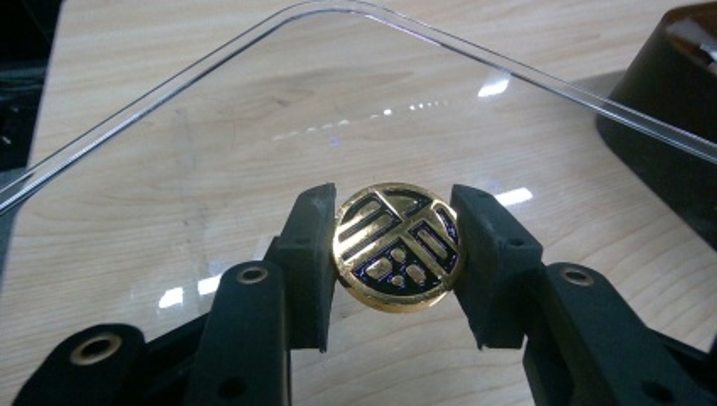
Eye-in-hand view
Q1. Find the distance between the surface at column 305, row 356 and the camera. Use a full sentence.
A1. As far as I can tell, the surface at column 305, row 356 is 0.144 m from the camera.

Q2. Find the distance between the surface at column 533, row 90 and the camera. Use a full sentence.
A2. As far as I can tell, the surface at column 533, row 90 is 0.252 m from the camera.

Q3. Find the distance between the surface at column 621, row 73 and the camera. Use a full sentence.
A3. As far as I can tell, the surface at column 621, row 73 is 0.268 m from the camera.

